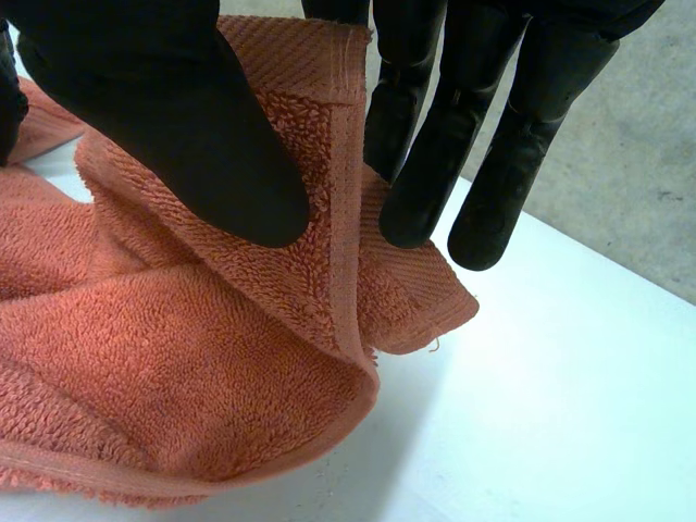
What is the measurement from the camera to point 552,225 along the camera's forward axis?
62.7cm

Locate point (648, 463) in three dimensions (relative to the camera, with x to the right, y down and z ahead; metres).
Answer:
(0.210, 0.142, 0.292)

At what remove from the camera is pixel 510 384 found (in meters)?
0.304

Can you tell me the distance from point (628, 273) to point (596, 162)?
0.517 ft

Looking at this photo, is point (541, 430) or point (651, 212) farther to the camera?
point (651, 212)

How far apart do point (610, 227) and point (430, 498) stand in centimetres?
52.1

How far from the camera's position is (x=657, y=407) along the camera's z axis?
0.333 meters

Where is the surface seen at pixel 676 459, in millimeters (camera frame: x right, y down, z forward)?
(237, 144, 303)

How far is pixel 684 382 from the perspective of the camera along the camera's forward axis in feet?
1.215

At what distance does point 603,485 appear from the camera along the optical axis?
269mm

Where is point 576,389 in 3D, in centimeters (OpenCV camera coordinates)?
(17.5, 10.0, 32.0)

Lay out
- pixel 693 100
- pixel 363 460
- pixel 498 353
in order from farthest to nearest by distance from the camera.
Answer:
1. pixel 693 100
2. pixel 498 353
3. pixel 363 460

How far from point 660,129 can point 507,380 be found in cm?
44.1

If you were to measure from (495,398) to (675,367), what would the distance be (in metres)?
0.220

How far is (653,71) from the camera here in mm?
521

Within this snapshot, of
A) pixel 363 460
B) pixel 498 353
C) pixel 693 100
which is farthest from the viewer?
pixel 693 100

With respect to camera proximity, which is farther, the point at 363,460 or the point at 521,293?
the point at 521,293

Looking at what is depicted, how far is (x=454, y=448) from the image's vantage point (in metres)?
0.257

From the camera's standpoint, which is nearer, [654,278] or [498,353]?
[498,353]

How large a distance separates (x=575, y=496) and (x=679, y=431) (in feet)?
0.432

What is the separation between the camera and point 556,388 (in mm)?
314

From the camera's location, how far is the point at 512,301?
38.5 centimetres

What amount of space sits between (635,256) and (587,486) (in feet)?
1.437
